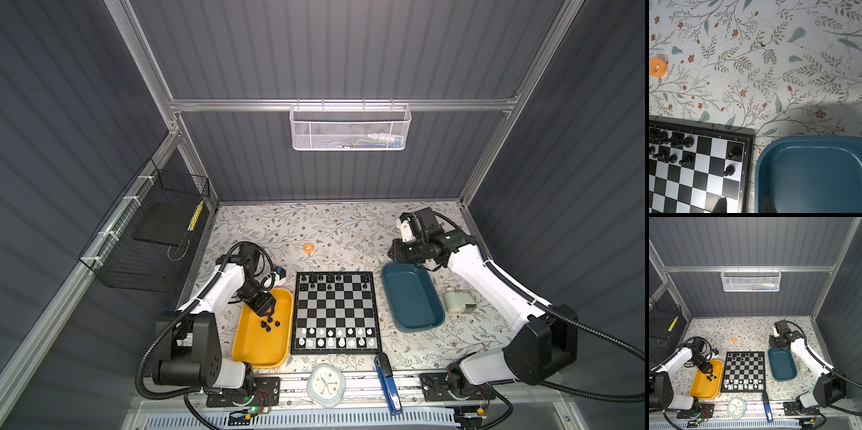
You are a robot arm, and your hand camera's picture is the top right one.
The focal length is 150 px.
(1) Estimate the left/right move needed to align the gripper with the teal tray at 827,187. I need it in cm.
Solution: Right 13.0 cm
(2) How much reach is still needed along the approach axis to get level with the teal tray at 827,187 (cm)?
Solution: Approx. 9.9 cm
